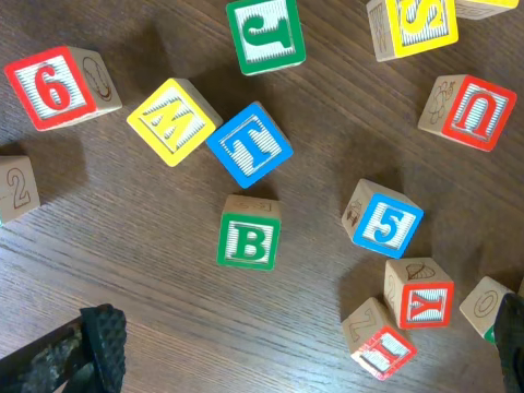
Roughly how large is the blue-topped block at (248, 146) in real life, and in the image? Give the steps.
Physical size ≈ 3.1 cm
Edge pixels: (224, 165), (276, 125)
Apparent size = √((276 − 224)² + (165 − 125)²) = 66 px
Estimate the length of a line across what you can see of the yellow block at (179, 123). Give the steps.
Physical size ≈ 3.0 cm
Edge pixels: (152, 95), (198, 144)
Apparent size = √((198 − 152)² + (144 − 95)²) = 67 px
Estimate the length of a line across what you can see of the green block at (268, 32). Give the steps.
Physical size ≈ 3.0 cm
Edge pixels: (234, 40), (300, 25)
Apparent size = √((300 − 234)² + (40 − 25)²) = 68 px
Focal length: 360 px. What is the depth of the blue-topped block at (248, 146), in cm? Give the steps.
Depth = focal length × physical size / apparent size = 360 × 3.1 / 66 = 16.9 cm
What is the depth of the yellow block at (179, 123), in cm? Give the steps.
Depth = focal length × physical size / apparent size = 360 × 3.0 / 67 = 16.1 cm
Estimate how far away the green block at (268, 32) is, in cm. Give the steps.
Depth = focal length × physical size / apparent size = 360 × 3.0 / 68 = 15.9 cm
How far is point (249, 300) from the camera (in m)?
0.23
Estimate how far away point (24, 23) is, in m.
0.17
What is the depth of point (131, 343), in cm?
9.1
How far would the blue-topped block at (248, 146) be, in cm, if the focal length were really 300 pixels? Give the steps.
Depth = focal length × physical size / apparent size = 300 × 3.1 / 66 = 14.1 cm
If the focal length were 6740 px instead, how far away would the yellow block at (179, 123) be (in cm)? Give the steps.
Depth = focal length × physical size / apparent size = 6740 × 3.0 / 67 = 301.8 cm
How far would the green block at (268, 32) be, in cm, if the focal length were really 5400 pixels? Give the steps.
Depth = focal length × physical size / apparent size = 5400 × 3.0 / 68 = 238.2 cm
